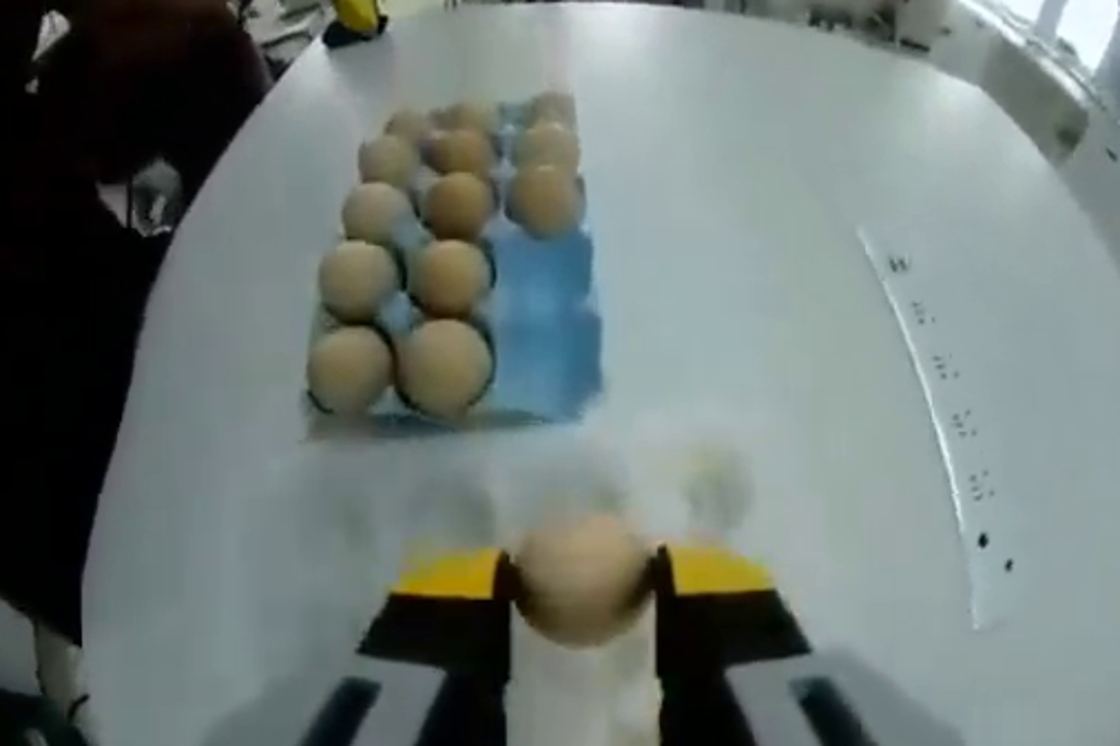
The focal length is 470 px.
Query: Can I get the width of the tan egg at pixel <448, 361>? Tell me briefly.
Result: About 4.0cm across.
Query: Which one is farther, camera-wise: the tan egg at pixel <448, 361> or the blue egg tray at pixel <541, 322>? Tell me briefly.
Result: The more distant is the blue egg tray.
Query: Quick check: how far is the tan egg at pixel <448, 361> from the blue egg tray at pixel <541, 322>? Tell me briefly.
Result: Just about 5.3cm.
